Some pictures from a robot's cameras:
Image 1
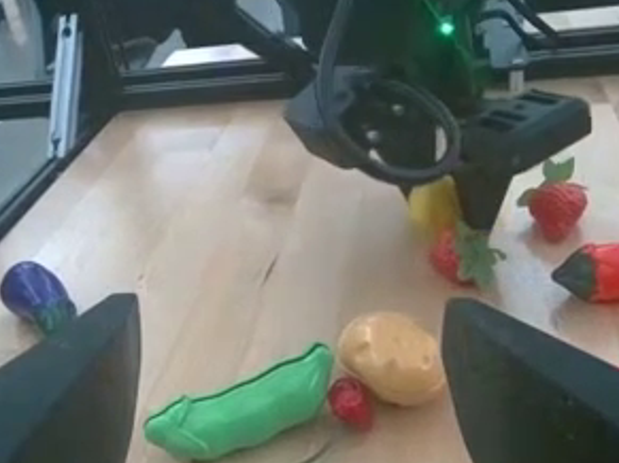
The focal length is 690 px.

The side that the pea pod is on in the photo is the left.
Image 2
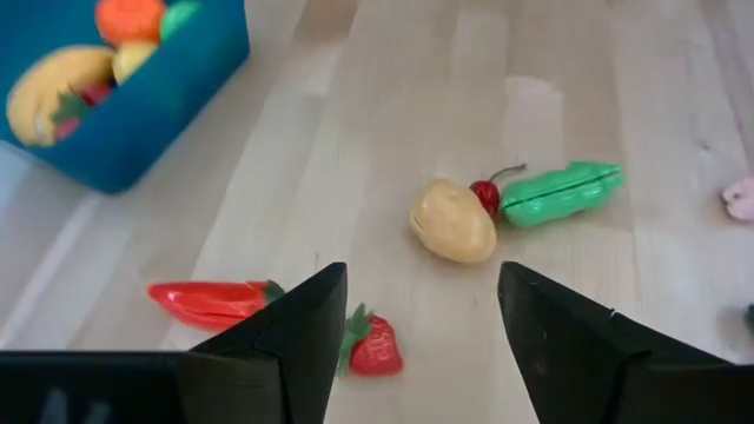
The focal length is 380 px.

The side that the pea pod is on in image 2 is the right.
